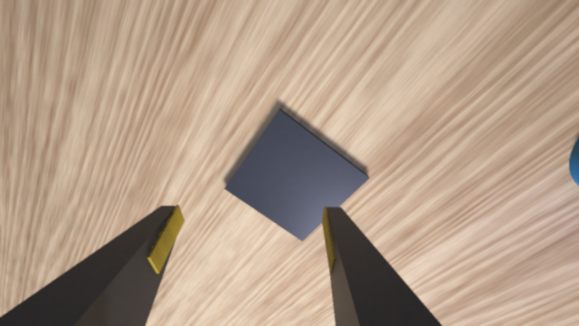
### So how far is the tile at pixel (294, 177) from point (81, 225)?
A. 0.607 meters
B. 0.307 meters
B.

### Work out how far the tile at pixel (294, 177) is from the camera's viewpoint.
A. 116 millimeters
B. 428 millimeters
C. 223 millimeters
C.

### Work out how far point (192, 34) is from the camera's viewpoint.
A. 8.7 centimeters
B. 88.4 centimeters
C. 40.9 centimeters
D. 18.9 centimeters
D.

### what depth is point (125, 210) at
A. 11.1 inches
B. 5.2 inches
A.

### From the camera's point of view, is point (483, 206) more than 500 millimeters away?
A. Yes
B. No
B.

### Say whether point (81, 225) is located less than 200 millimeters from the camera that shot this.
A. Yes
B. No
B.

